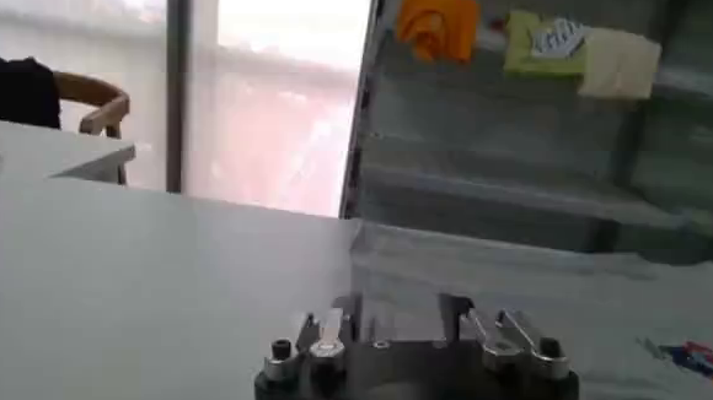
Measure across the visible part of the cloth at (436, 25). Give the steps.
Physical span ≈ 17.8 cm
Endpoints: (398, 21), (475, 29)
Apparent span = √((475 − 398)² + (29 − 21)²) = 77 px
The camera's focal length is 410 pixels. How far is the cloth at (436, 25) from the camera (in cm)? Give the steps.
Distance = focal length × physical span ÷ apparent span = 410 × 17.8 ÷ 77 = 94.8 cm
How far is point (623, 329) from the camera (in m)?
0.370
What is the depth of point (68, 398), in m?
0.208
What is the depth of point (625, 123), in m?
1.397
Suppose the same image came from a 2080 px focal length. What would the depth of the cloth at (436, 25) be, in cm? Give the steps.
Distance = focal length × physical span ÷ apparent span = 2080 × 17.8 ÷ 77 = 480.8 cm
